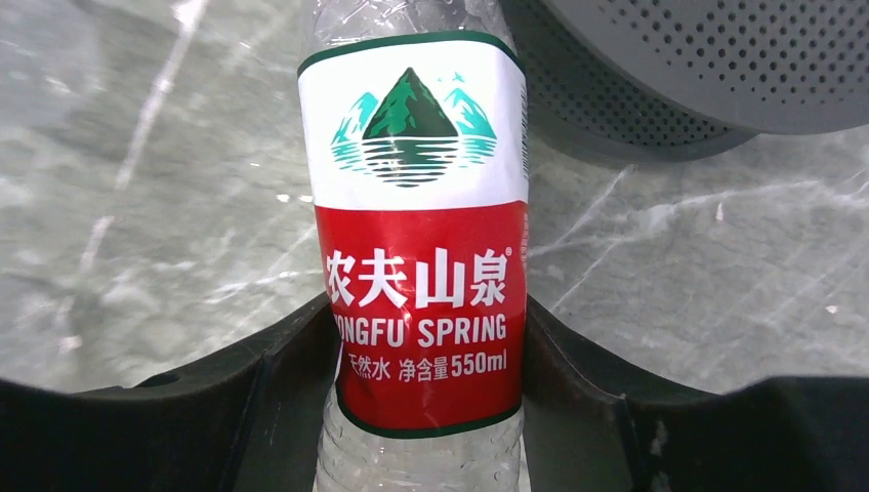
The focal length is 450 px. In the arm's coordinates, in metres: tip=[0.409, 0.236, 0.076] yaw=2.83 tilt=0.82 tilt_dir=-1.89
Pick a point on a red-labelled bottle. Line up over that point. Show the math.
Red-labelled bottle: pixel (415, 297)
Where the gripper would land: (425, 299)
Error right in the picture ~ -0.001 m
Error up in the picture ~ 0.009 m
Picture right, in the arm's axes = (cos(yaw), sin(yaw)) = (cos(2.83), sin(2.83)) = (-0.952, 0.307)
Picture up, in the arm's axes = (-sin(yaw), cos(yaw)) = (-0.307, -0.952)
Move = error right * picture right + error up * picture up = -0.001 * (-0.952, 0.307) + 0.009 * (-0.307, -0.952) = (-0.002, -0.009) m
New position = tip + move = (0.409, 0.236) + (-0.002, -0.009) = (0.407, 0.227) m
Length of the move = sqrt((-0.002)**2 + (-0.009)**2) = 0.009 m
Lined up before moving (within 0.02 m)? 0.009 < 0.02, so yes
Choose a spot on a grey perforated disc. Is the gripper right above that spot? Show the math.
Grey perforated disc: pixel (697, 62)
Where the gripper would land: (425, 299)
Error right in the picture ~ 0.086 m
Error up in the picture ~ 0.077 m
Picture right, in the arm's axes = (cos(yaw), sin(yaw)) = (cos(2.83), sin(2.83)) = (-0.952, 0.307)
Picture up, in the arm's axes = (-sin(yaw), cos(yaw)) = (-0.307, -0.952)
Move = error right * picture right + error up * picture up = 0.086 * (-0.952, 0.307) + 0.077 * (-0.307, -0.952) = (-0.106, -0.047) m
New position = tip + move = (0.409, 0.236) + (-0.106, -0.047) = (0.303, 0.189) m
Length of the move = sqrt((-0.106)**2 + (-0.047)**2) = 0.116 m
Lined up (within 0.02 m)? 0.116 >= 0.02, so no
